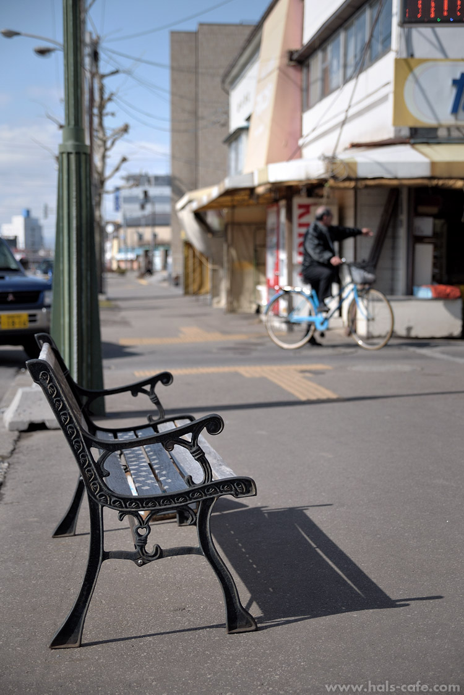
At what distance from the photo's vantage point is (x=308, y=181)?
508 inches

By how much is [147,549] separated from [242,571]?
1.94 ft

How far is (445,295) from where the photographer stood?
42.1 ft

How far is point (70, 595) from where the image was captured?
3332 millimetres

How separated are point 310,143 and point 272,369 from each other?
9926 millimetres

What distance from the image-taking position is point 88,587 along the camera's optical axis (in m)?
2.91

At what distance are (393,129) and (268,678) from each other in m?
11.9

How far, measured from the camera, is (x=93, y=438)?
2.99 metres

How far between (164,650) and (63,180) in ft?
15.8

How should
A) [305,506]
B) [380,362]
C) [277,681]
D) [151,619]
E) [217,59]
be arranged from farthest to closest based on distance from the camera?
[217,59]
[380,362]
[305,506]
[151,619]
[277,681]

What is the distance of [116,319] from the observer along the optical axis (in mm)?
20438

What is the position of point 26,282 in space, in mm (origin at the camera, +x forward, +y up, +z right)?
(11680, 1005, -3171)

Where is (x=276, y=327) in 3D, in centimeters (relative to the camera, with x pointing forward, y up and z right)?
(1571, 42, 93)

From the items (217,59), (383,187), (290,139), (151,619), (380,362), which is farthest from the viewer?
(217,59)

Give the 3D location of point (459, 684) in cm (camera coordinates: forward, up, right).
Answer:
(251, -112, 76)

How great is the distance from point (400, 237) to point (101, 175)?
23.3m

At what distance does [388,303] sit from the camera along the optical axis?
11109 mm

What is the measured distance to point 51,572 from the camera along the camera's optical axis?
358 cm

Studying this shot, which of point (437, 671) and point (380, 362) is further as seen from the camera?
point (380, 362)

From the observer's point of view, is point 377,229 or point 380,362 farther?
point 377,229

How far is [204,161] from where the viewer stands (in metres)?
45.0

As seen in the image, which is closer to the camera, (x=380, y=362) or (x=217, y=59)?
(x=380, y=362)

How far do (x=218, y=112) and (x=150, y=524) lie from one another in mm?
42424
